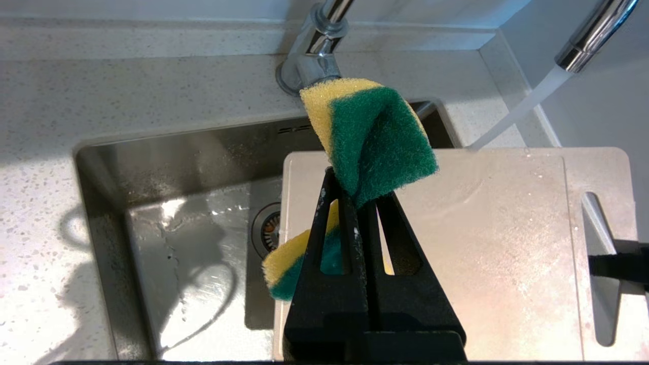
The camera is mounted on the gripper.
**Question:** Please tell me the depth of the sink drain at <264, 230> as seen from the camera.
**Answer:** 0.600m

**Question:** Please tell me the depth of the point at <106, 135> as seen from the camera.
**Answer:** 0.344m

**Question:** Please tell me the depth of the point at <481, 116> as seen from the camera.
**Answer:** 0.631m

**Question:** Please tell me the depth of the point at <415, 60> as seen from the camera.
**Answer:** 0.606m

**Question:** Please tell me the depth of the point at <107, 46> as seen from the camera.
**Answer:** 0.357m

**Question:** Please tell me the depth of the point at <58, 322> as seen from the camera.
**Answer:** 0.276m

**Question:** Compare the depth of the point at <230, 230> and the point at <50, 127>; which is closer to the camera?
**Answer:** the point at <50, 127>

